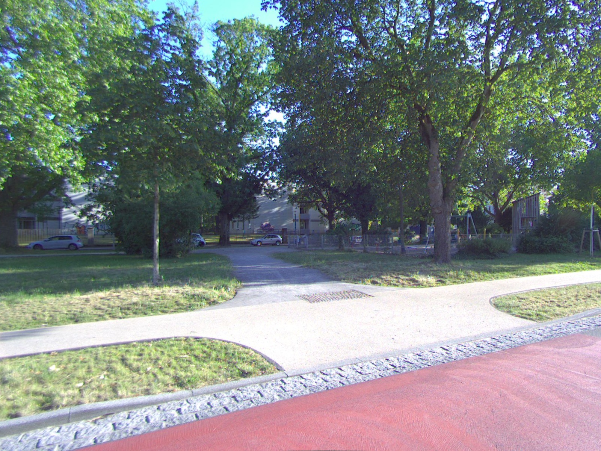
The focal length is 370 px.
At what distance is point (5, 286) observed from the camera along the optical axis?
9.47m

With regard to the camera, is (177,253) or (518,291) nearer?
(518,291)

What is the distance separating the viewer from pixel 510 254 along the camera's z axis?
16.9 meters

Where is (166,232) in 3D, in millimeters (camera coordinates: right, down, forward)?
(-6805, 372, 19500)

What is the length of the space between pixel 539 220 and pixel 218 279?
18.4 m

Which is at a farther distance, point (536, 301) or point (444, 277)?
point (444, 277)

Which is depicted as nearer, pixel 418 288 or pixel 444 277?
pixel 418 288

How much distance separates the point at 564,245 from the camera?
1848 cm

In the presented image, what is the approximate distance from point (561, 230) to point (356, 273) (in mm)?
14603

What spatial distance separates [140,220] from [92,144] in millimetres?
10247

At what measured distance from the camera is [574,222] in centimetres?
1907

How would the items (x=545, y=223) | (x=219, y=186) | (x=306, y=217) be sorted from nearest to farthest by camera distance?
(x=545, y=223)
(x=219, y=186)
(x=306, y=217)

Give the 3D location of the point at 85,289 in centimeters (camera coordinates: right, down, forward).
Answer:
(-476, 138, 859)

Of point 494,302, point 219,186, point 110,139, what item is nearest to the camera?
point 494,302

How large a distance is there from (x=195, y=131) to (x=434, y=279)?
7394mm

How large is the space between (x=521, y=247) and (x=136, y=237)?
20.2 metres

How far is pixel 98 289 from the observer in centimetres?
855

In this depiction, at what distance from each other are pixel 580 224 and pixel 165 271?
21132 millimetres

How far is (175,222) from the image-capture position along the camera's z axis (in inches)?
721

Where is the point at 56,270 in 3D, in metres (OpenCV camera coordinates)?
(-7.92, 1.42, 12.67)

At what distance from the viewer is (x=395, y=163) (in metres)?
14.7

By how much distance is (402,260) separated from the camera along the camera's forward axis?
13.0 metres

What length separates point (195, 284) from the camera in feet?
29.6
